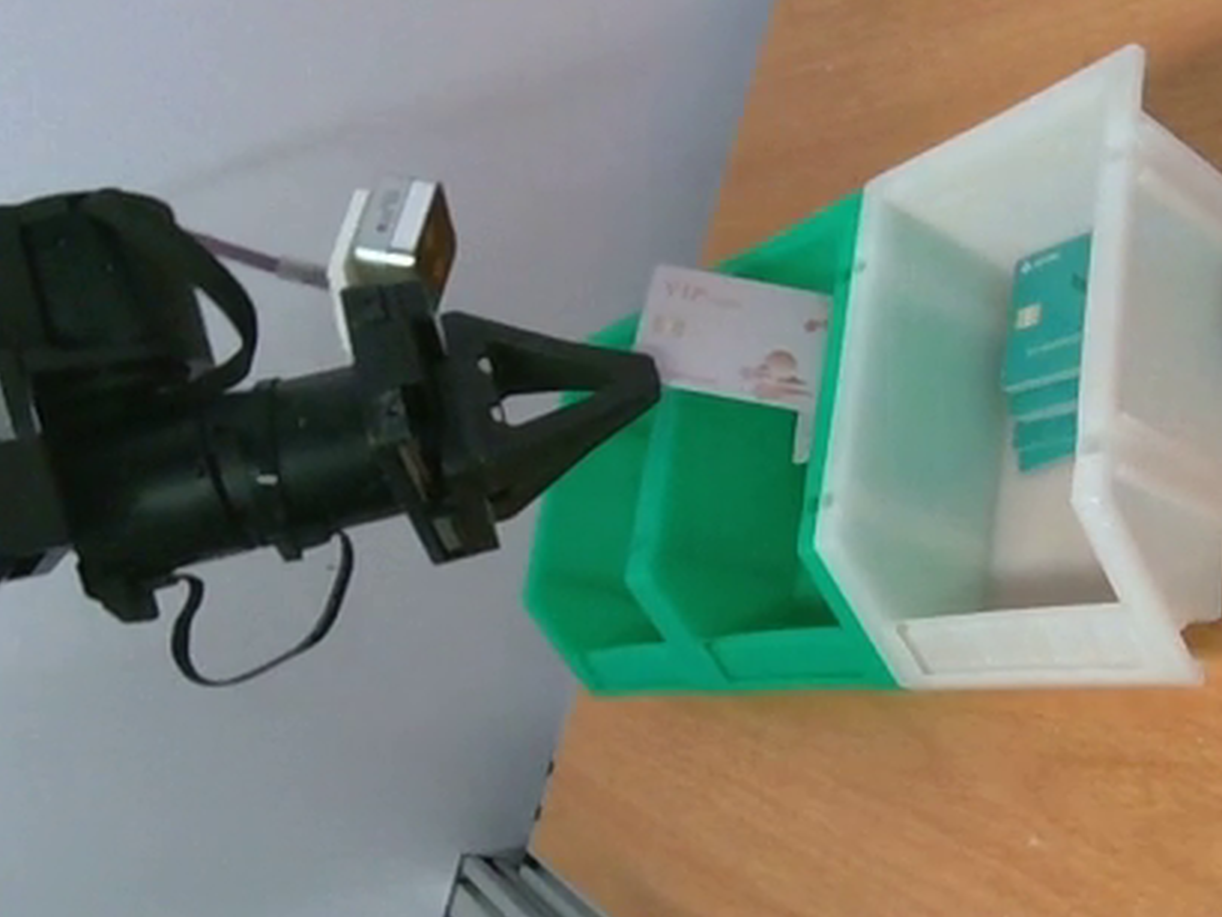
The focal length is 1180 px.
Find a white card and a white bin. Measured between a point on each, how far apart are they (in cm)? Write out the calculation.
White card: pixel (727, 336), depth ≈ 45.2 cm
White bin: pixel (987, 574), depth ≈ 44.0 cm
Difference in the image plane ≈ 13.4 cm
Depth difference = 45.2 − 44.0 = 1.2 cm
Total distance = √(difference in the image plane² + depth difference²) = √(13.4² + 1.2²) = 13.5 cm
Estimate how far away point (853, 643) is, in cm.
43.2
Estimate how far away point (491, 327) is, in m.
0.426
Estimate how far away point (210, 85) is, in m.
0.606
